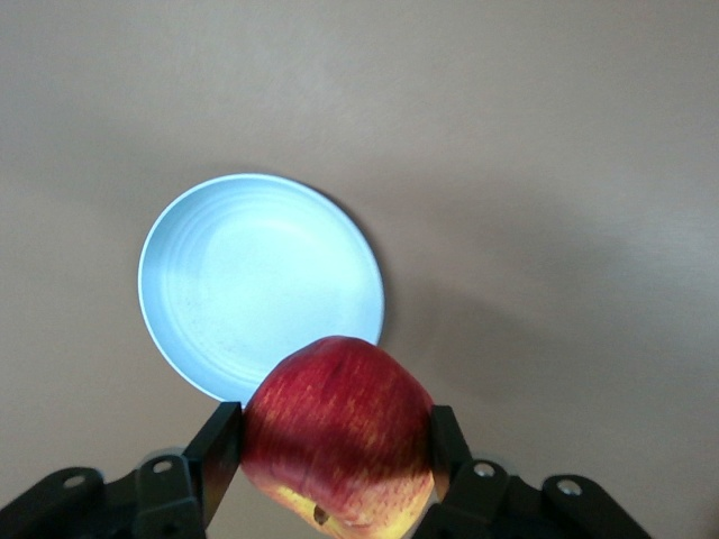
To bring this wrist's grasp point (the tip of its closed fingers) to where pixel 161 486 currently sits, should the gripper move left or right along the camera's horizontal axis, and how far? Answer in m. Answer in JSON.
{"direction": "left", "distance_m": 0.038}

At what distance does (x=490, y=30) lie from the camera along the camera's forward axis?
30.0 cm

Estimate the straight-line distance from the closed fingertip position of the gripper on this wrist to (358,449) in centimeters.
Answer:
4.1

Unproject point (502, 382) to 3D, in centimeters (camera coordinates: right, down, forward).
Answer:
(11.9, 9.2, 37.1)

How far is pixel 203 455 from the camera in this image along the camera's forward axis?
12.0cm

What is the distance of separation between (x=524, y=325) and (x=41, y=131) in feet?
1.391

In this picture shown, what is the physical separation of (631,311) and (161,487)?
35.6 centimetres

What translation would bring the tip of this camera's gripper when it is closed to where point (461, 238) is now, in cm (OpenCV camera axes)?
(8.7, -9.0, 17.7)

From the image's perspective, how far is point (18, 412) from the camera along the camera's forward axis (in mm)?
432

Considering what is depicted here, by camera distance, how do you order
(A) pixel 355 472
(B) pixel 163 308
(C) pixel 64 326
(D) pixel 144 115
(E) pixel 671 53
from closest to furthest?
(A) pixel 355 472 < (E) pixel 671 53 < (D) pixel 144 115 < (B) pixel 163 308 < (C) pixel 64 326

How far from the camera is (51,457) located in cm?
44.4

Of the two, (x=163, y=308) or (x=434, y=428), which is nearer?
(x=434, y=428)

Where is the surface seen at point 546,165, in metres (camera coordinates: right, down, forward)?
(0.135, -0.080, 0.320)

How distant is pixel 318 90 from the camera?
1.055 feet

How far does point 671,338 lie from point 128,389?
0.478 metres

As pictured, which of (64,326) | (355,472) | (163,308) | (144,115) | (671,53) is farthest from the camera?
(64,326)

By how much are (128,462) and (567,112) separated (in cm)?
50.6

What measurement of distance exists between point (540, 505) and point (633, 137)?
297mm

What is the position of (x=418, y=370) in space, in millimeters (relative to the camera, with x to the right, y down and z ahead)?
(48, 83, 376)

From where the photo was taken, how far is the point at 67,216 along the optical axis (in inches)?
14.54

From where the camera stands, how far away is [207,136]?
1.112ft

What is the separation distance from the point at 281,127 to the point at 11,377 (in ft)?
1.193

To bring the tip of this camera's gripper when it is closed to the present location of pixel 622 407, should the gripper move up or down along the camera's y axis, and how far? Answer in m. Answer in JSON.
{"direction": "down", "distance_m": 0.050}

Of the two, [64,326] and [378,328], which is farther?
[64,326]

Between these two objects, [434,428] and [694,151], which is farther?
[694,151]

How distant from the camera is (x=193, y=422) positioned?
1.358 ft

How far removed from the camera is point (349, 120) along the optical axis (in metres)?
0.325
